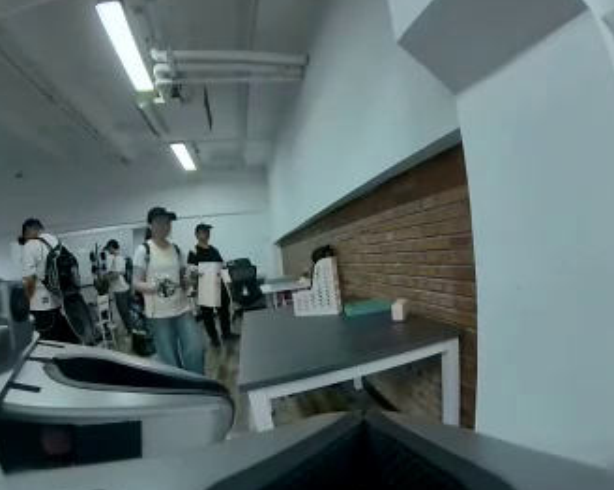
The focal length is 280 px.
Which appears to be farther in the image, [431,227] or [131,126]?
[131,126]

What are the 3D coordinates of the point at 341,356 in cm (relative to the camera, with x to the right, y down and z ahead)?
(10.4, 36.0, 86.7)

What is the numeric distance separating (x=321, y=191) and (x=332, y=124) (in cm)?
52.6

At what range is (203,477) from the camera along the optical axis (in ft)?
0.17

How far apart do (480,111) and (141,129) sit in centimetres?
520.6

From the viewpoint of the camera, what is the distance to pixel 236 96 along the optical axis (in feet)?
11.60

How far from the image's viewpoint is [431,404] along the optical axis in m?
1.16

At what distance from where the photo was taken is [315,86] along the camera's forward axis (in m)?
2.13

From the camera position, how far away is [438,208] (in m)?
1.06

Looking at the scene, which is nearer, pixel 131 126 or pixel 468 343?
pixel 468 343

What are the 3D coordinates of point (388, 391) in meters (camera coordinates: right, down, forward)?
(0.496, 0.941, 1.609)

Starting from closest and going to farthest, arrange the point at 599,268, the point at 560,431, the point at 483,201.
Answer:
1. the point at 599,268
2. the point at 560,431
3. the point at 483,201

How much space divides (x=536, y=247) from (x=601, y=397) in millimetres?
327

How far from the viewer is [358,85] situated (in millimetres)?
1386

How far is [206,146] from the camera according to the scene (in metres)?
5.01

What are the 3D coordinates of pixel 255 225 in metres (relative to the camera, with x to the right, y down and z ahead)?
(-1.015, -0.389, 5.645)

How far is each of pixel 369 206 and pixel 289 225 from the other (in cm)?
202.0

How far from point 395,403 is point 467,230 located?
3.917ft

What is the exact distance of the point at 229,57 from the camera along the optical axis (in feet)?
7.12

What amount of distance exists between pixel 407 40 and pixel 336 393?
2174mm

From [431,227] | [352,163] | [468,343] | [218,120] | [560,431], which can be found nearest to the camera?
[560,431]

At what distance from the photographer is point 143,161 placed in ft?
17.47
